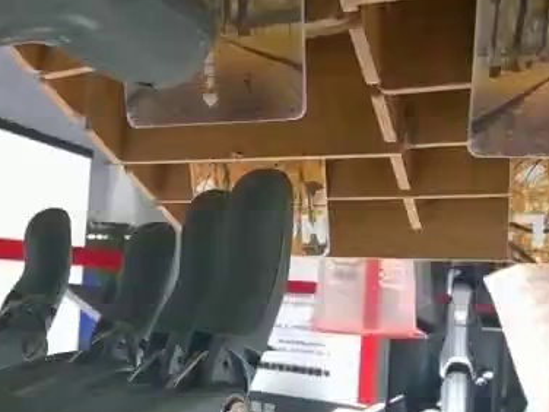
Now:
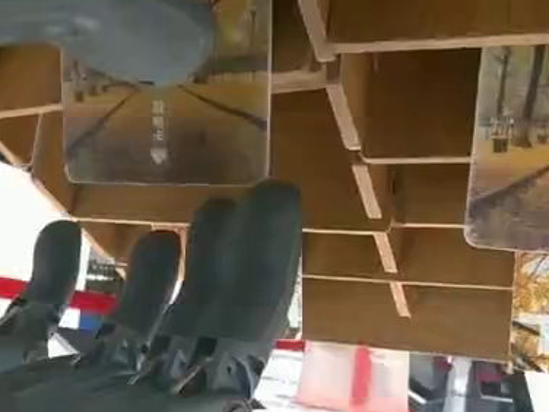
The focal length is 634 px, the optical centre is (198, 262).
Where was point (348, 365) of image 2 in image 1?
[359, 293]
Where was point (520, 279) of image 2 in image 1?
[515, 186]
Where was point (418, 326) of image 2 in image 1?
[428, 236]
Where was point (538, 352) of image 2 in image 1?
[532, 246]
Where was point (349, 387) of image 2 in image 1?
[361, 314]
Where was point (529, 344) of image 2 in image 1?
[524, 240]
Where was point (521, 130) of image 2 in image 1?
[512, 58]
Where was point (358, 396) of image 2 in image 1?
[369, 321]
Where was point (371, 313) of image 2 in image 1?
[387, 229]
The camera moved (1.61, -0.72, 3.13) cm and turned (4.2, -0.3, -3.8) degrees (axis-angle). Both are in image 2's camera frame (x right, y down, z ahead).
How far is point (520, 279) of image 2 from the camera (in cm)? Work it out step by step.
In image 1: (515, 186)
Lens distortion: small
With the camera's turn undone = (515, 186) rotated by (-4.2, 0.3, 3.8) degrees = (520, 254)
Parallax in y = 254 − 279 = -25 px
Pixels from centre = 254 − 262 = -8 px
Depth = (focal length × move down − pixels from centre × move ahead) / parallax = (634 × (-0.72) − (-8) × 3.13) / (-25) = (-456.48 − (-25.04)) / (-25) = -431.44 / (-25) = 17.3 cm
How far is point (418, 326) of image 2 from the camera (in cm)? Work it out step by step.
In image 1: (428, 236)
Lens distortion: small
With the camera's turn undone = (428, 236) rotated by (-4.2, 0.3, 3.8) degrees = (432, 298)
Parallax in y = 298 − 326 = -28 px
Pixels from centre = 298 − 262 = 36 px
Depth = (focal length × move down − pixels from centre × move ahead) / parallax = (634 × (-0.72) − 36 × 3.13) / (-28) = (-456.48 − 112.68) / (-28) = -569.16 / (-28) = 20.3 cm
